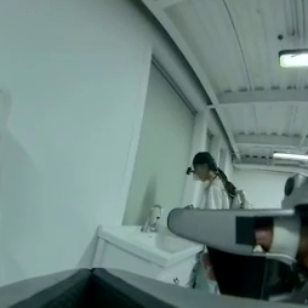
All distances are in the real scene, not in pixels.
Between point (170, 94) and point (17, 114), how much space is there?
2.05 meters

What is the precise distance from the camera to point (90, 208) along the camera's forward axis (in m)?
1.06

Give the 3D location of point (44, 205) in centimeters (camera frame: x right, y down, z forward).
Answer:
(-55.0, 26.0, 78.9)

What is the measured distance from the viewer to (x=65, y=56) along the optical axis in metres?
0.93

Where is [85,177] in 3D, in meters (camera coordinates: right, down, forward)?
(-0.405, 0.138, 1.035)

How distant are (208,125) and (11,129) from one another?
346.0 cm

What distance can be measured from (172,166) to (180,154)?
0.948 feet

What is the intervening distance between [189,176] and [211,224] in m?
2.89

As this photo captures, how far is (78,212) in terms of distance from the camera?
3.213 feet

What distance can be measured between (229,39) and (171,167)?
1.70 meters

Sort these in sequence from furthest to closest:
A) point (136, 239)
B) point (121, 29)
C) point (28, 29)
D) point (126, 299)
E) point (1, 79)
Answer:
point (121, 29), point (136, 239), point (28, 29), point (1, 79), point (126, 299)

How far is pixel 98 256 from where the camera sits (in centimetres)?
105.7

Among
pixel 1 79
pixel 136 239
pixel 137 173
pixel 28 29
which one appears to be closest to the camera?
pixel 1 79

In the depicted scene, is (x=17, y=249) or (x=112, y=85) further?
(x=112, y=85)

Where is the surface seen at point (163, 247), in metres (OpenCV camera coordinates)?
(0.081, 0.570, 1.063)

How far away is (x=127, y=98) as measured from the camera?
140.8 cm

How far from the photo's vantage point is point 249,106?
3.28 metres

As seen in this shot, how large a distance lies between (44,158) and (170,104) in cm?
193.5

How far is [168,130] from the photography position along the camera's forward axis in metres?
2.39

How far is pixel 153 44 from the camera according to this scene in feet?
6.09

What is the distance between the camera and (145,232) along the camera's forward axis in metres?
1.44

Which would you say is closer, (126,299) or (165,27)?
(126,299)

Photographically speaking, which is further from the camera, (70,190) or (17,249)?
(70,190)
